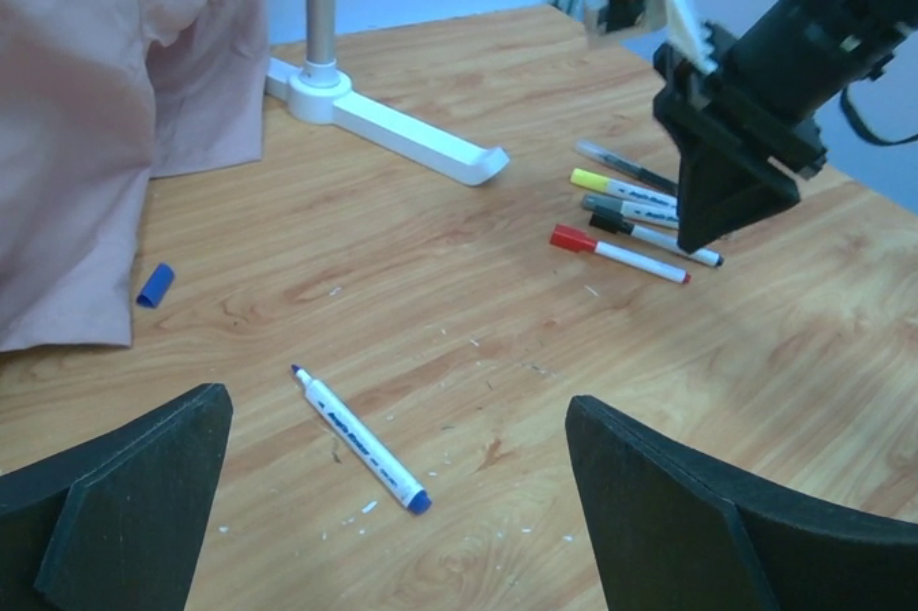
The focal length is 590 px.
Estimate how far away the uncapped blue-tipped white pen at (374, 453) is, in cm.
33.1
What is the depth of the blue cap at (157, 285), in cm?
38.1
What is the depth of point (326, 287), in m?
0.391
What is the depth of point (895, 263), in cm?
48.0
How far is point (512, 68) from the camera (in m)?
0.646
